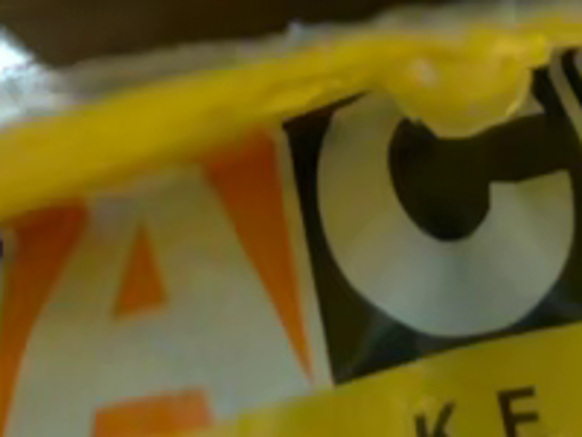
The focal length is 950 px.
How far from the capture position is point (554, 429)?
62 mm

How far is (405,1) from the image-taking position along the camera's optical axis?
0.280ft

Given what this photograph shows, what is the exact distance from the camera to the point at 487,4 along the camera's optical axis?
0.277 ft

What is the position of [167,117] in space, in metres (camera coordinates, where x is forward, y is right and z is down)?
(0.087, -0.011, -0.009)

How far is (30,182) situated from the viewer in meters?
0.090

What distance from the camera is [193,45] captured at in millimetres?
88

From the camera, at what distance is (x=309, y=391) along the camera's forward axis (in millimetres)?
66

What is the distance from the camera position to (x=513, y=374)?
6.4 centimetres

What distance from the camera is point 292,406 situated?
0.066 m

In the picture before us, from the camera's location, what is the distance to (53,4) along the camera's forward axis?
86 mm
